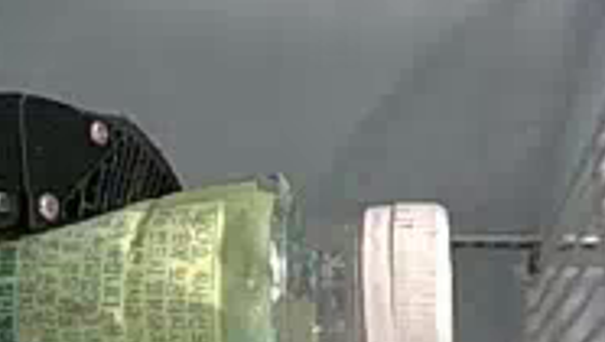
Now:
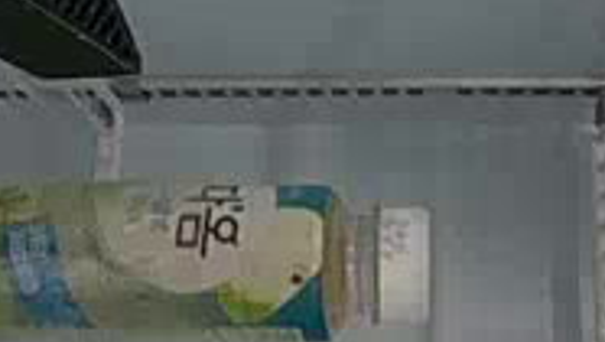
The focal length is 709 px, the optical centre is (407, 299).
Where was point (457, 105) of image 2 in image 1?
hidden
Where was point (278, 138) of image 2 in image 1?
hidden
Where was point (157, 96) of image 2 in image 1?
hidden
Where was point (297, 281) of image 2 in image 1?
out of view
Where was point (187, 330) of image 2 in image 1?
out of view
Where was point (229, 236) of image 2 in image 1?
out of view
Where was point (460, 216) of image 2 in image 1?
out of view
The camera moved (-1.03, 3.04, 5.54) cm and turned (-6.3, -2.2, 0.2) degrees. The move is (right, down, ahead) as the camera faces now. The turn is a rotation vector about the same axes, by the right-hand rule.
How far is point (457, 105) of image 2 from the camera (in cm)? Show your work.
In image 1: hidden, so can't triangulate
Depth by eye ≈ 40.7 cm
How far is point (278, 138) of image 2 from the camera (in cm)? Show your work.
In image 1: hidden, so can't triangulate
Depth by eye ≈ 42.5 cm
